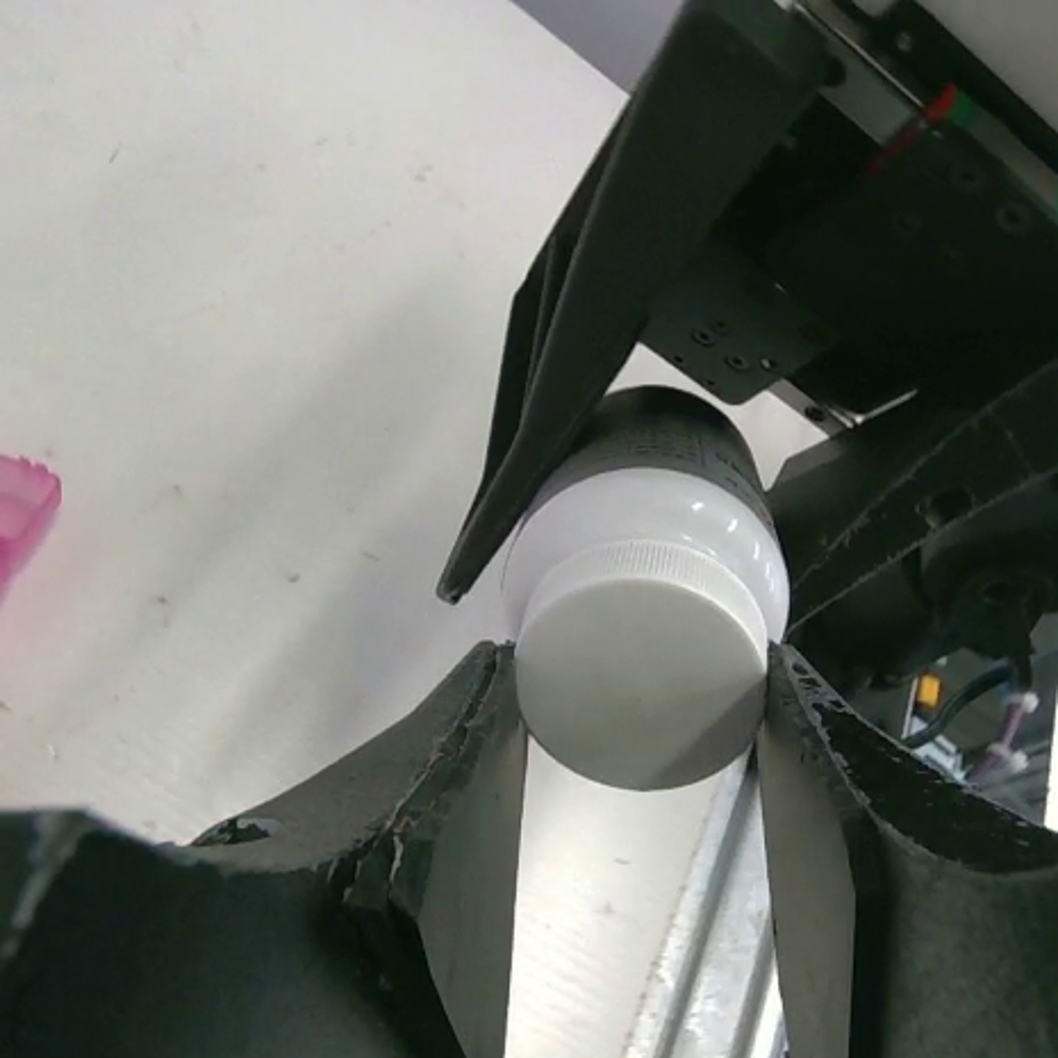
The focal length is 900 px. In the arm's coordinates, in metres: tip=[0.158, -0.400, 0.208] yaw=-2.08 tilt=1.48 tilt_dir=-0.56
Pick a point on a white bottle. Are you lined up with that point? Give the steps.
White bottle: pixel (642, 569)
Spot straight below the gripper: (647, 663)
Offset right in the picture ≈ -0.013 m
Offset up in the picture ≈ 0.002 m
Picture right, in the arm's axes = (cos(yaw), sin(yaw)) = (cos(-2.08), sin(-2.08)) = (-0.487, -0.873)
Picture up, in the arm's axes = (-sin(yaw), cos(yaw)) = (0.873, -0.487)
Move = offset right * picture right + offset up * picture up = -0.013 * (-0.487, -0.873) + 0.002 * (0.873, -0.487) = (0.008, 0.010) m
New position = tip + move = (0.158, -0.400) + (0.008, 0.010) = (0.166, -0.390) m
Length of the move = sqrt(0.008^2 + 0.010^2) = 0.013 m
Lined up (within 0.02 m)? 0.013 < 0.02, so yes
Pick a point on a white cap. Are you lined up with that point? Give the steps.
White cap: pixel (642, 635)
Spot straight below the gripper: (647, 663)
Offset right in the picture ≈ -0.010 m
Offset up in the picture ≈ -0.005 m, ignoring height (the point only appears above the landing spot because of the viewpoint)
Picture right, in the arm's axes = (cos(yaw), sin(yaw)) = (cos(-2.08), sin(-2.08)) = (-0.487, -0.873)
Picture up, in the arm's axes = (-sin(yaw), cos(yaw)) = (0.873, -0.487)
Move = offset right * picture right + offset up * picture up = -0.010 * (-0.487, -0.873) + (-0.005) * (0.873, -0.487) = (0.001, 0.011) m
New position = tip + move = (0.158, -0.400) + (0.001, 0.011) = (0.159, -0.389) m
Length of the move = sqrt(0.001^2 + 0.011^2) = 0.011 m
Lined up (within 0.02 m)? 0.011 < 0.02, so yes
